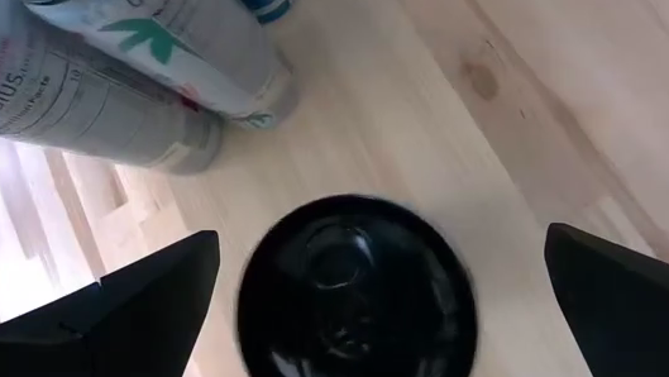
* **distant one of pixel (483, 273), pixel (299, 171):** pixel (299, 171)
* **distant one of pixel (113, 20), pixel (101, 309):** pixel (113, 20)
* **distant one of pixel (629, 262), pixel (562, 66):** pixel (562, 66)
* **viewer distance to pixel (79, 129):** 17.7 centimeters
